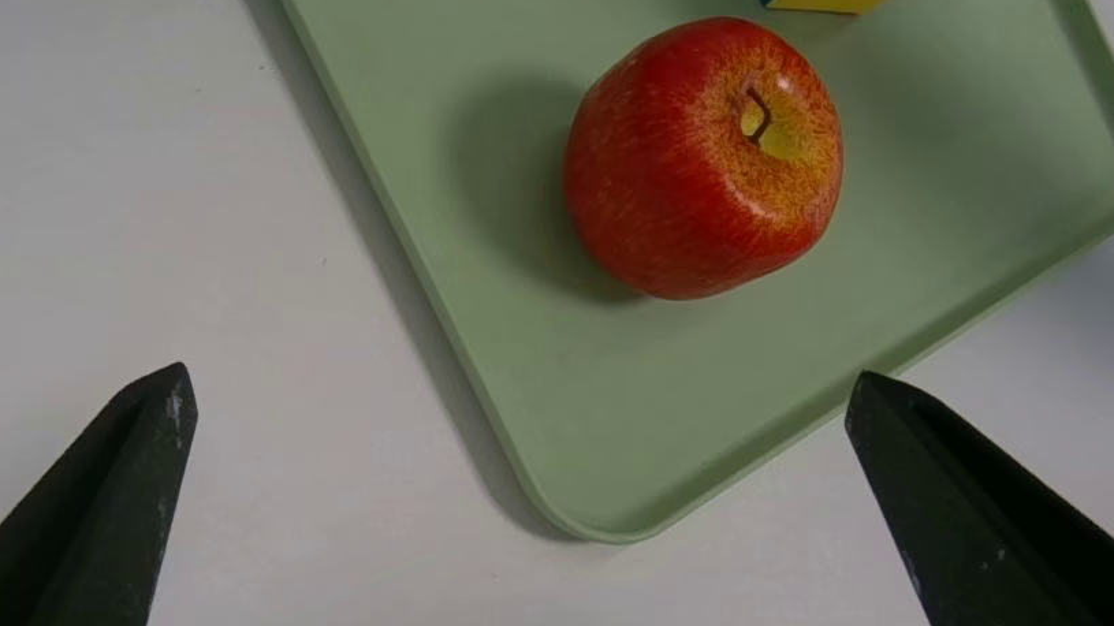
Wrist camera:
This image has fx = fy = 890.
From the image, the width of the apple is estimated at 80 mm.
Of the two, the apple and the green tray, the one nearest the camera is the apple.
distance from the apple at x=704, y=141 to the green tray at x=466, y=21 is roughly 105 mm
